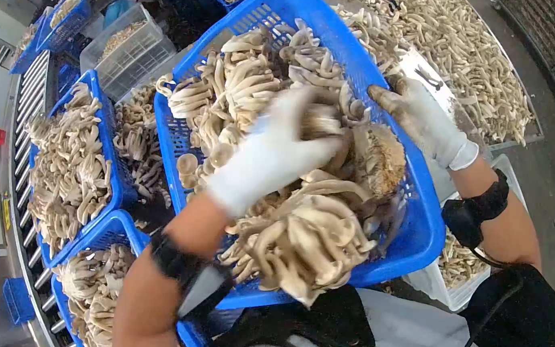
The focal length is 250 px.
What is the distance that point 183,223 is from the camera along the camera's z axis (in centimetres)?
22.3

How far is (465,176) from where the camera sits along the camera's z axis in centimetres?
24.3

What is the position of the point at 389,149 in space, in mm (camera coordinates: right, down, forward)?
(138, -33, 283)

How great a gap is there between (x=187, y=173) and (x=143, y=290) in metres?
0.196

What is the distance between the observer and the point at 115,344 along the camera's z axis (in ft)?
0.566

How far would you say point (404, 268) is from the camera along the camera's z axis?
27.7 cm

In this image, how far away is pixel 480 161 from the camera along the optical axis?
0.223 meters

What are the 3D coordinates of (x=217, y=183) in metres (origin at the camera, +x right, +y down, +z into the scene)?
(-0.057, 0.009, 0.229)

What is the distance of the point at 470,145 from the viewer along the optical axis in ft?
0.735

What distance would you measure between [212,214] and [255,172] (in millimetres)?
57

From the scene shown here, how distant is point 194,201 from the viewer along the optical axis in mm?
228

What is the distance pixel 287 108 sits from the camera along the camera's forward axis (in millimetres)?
236

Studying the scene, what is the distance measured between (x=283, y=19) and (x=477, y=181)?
0.496 m

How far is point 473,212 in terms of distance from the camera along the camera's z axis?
0.232 metres

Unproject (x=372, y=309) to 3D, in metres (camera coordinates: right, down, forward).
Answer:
(0.105, 0.144, 0.224)

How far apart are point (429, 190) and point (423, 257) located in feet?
0.286
